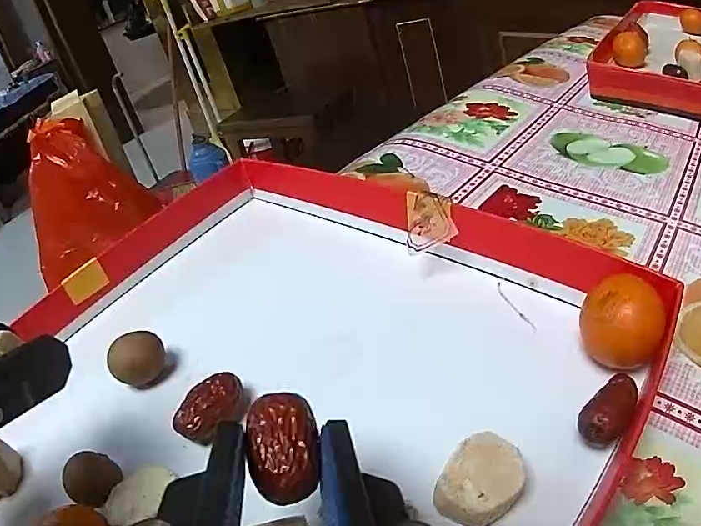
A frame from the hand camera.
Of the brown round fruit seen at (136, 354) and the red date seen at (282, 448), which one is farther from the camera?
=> the brown round fruit
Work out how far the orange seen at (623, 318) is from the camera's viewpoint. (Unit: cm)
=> about 14.5 centimetres
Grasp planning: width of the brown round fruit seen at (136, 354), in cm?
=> about 2.7 centimetres
